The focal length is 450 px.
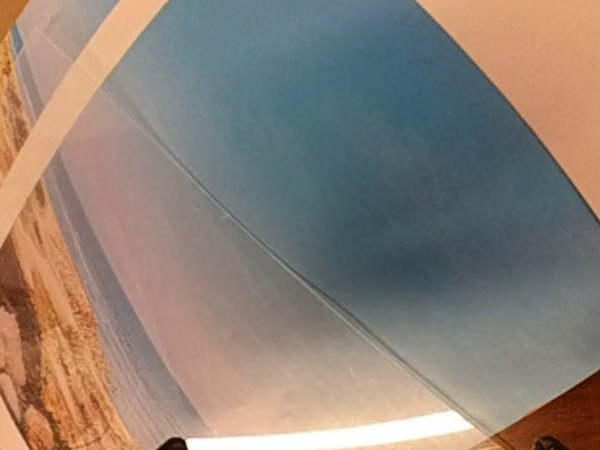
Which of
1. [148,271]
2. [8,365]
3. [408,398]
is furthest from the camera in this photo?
[8,365]

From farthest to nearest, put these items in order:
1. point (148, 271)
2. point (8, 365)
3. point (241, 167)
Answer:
point (8, 365)
point (148, 271)
point (241, 167)

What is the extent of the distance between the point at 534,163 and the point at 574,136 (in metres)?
0.014

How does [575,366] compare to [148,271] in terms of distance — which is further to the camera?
[148,271]

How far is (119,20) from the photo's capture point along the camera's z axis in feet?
0.553

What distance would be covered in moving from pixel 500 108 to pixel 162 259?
123mm

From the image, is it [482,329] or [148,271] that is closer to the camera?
[482,329]

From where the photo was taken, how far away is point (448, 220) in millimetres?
115

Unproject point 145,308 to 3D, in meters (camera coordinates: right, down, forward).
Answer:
(-0.060, 0.032, 0.165)

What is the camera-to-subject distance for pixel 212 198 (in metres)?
0.148

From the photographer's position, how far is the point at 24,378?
8.50 inches

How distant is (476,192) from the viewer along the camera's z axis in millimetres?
112

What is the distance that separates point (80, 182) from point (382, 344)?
0.142 metres

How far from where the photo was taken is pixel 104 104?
0.171m

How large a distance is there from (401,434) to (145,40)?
170mm

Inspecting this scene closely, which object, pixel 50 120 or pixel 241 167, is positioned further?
pixel 50 120

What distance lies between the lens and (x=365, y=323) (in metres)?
0.127

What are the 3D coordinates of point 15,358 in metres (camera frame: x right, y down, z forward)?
(-0.169, 0.076, 0.219)

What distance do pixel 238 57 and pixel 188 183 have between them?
4.6 cm

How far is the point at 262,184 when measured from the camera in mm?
139

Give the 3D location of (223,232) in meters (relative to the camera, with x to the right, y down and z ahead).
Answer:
(-0.025, 0.002, 0.146)

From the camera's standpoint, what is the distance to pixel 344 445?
5.19 inches

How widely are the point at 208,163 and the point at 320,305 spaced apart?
0.060 meters
